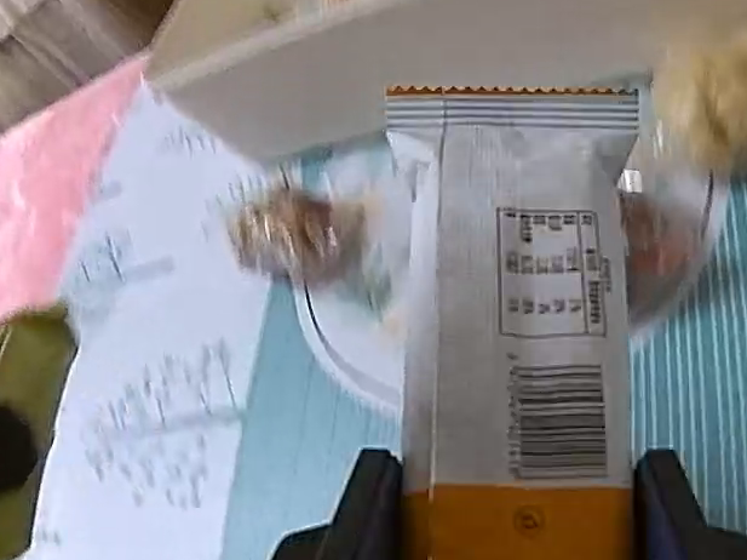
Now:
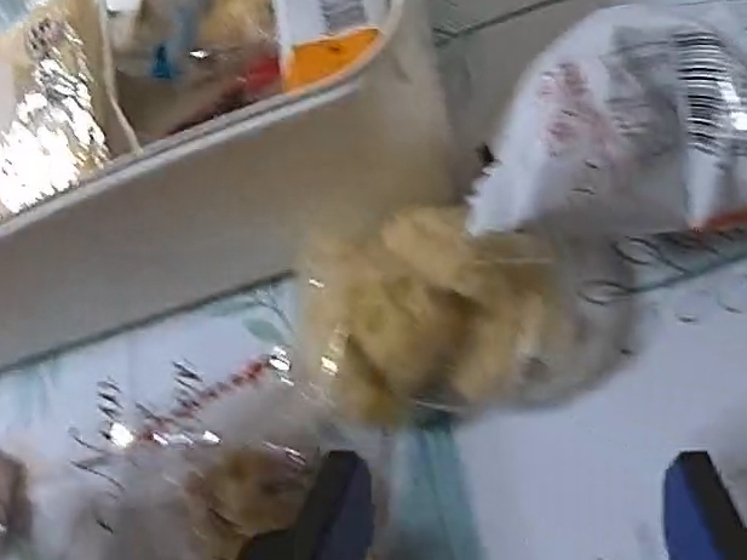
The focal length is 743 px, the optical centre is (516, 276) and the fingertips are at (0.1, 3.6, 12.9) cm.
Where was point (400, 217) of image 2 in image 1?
[738, 29]
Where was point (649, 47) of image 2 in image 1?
out of view
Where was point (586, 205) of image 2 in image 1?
out of view
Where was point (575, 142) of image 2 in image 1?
out of view
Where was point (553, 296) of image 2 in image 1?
out of view
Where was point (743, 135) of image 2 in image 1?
out of view
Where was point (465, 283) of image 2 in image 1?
out of view
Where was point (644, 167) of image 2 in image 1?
out of view
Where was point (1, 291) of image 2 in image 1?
[396, 53]
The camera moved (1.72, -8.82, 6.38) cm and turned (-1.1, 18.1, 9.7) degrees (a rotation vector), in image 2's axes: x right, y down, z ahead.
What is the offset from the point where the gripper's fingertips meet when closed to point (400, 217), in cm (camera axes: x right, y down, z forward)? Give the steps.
Same point in image 1: (738, 29)
Lens distortion: too large to triangulate
Depth ~ 20.6 cm
Right of the camera = (x - centre x) * depth / focal length = (400 - 516) * 20.6 / 743 = -3.2 cm
Down from the camera = (y - centre y) * depth / focal length = (217 - 276) * 20.6 / 743 = -1.6 cm
Offset = (right, down, depth) - fingertips = (-3.2, -1.6, 20.6) - (0.1, 3.6, 12.9) = (-3.3, -5.2, 7.7) cm
Is that point where the fingertips would close? no
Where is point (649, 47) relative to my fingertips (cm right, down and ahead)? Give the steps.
Same point in image 1: out of view, so can't triangulate
Depth ~ 17.5 cm
Right of the camera ~ 3.3 cm
Down from the camera ~ -5.6 cm
Offset = (right, down, depth) - fingertips = (3.3, -5.6, 17.5) - (0.1, 3.6, 12.9) = (3.2, -9.2, 4.6) cm
Is that point where the fingertips would close? no
